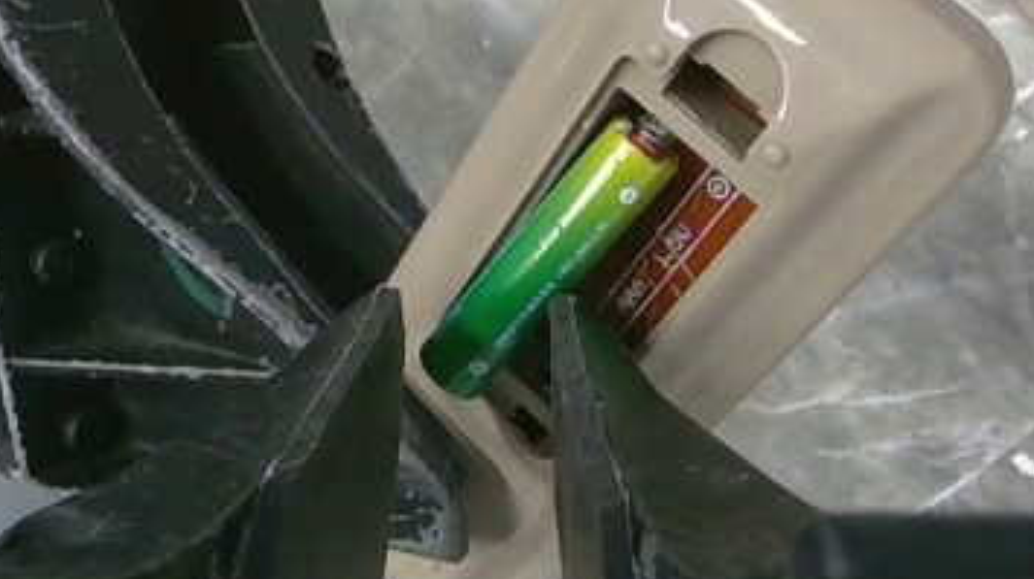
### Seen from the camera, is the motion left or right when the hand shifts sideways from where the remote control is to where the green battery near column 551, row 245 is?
Left.

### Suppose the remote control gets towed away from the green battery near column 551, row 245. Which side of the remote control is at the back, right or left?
Left.

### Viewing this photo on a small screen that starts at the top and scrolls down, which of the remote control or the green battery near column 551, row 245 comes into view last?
The green battery.

